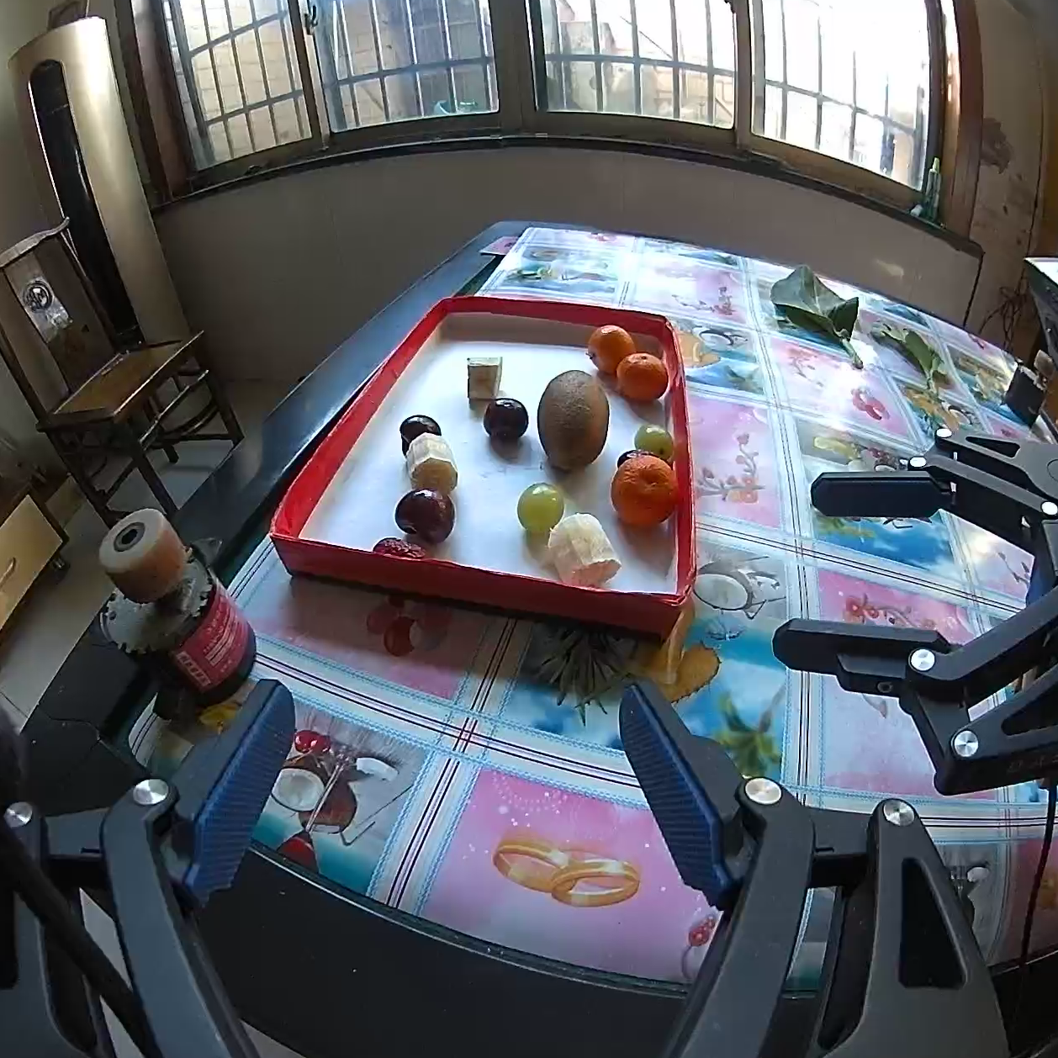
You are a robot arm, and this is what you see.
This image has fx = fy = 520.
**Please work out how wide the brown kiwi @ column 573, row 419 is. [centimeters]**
3.9 centimeters

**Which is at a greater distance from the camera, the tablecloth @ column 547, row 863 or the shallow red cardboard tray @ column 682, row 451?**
The shallow red cardboard tray

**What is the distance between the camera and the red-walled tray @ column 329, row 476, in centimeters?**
29.0 centimeters

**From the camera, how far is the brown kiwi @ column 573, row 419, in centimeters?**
26.2 centimeters

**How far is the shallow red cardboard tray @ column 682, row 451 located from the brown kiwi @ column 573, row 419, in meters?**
0.065 meters

